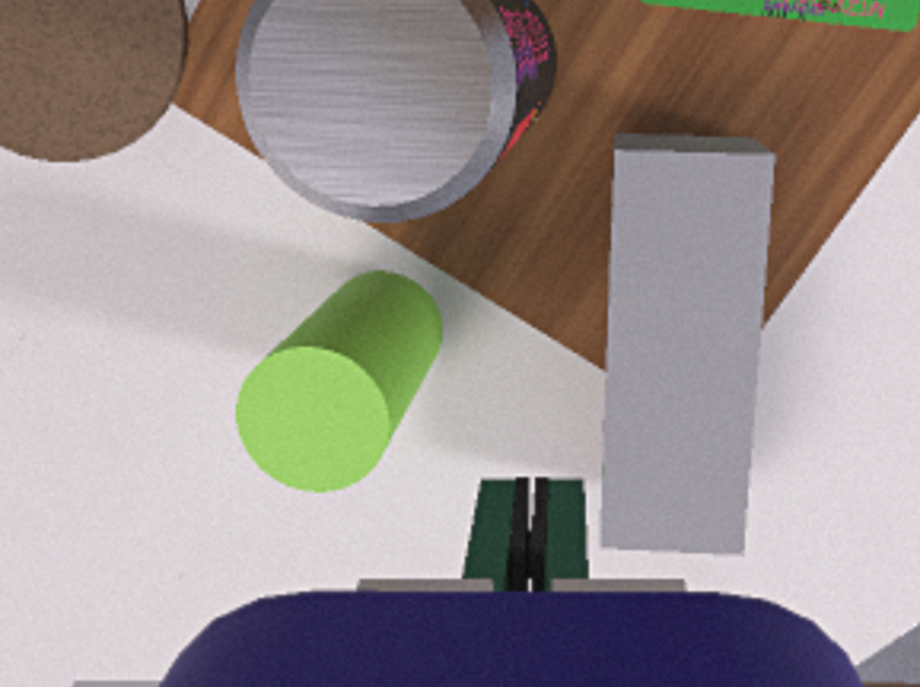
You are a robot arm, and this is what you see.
(1) Advance the TCP 30 centimetres along its approach direction: would it remain short of the block seen at (682, 341)? (Y/N)
Solution: N
(2) Do we move right or left to line up with the block seen at (682, 341)?
Solution: right
(3) Which way to the can seen at (389, 74) from the tool tip, left or right?
Solution: left
(4) From the wrist camera, does the coaster seen at (49, 17) show up left or right of the gripper?
Solution: left
(5) Is the cylinder seen at (339, 383) left or right of the gripper, and by how much? Round it.
Solution: left by 5 centimetres
(6) left/right distance from the fingertips to the spot at (463, 485)
Round it.
Solution: left by 3 centimetres
(7) Is the gap between the fingertips and the spot at (530, 453) smaller than 8 centimetres? (Y/N)
Solution: N
(8) camera to the can seen at (389, 74) distance pls
Round it.
Solution: about 17 centimetres
